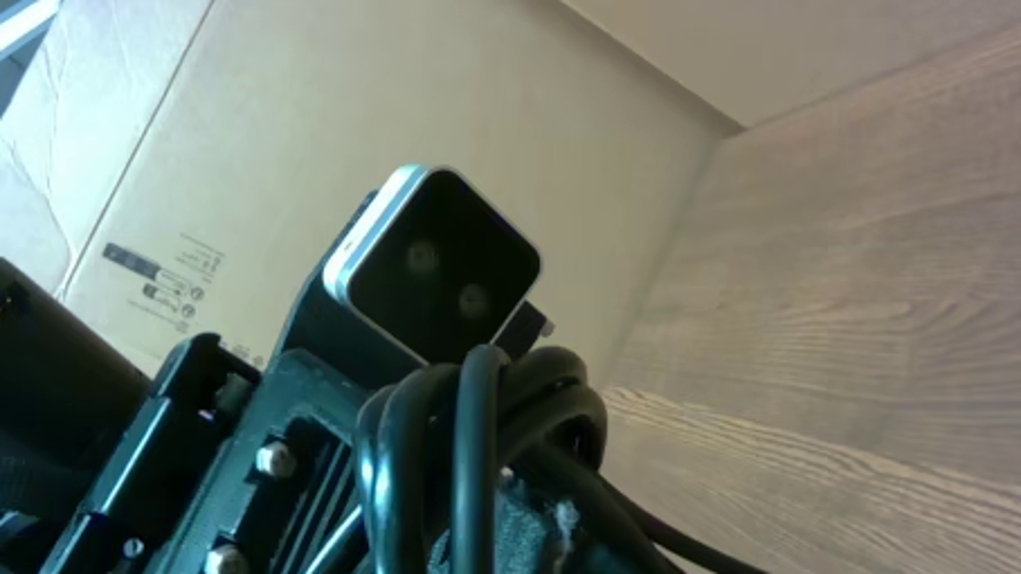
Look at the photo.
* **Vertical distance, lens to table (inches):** 16.0
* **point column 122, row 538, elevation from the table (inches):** 16.5
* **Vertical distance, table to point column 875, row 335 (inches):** 0.0
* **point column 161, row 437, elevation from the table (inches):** 16.6
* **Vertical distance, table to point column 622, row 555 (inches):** 13.7
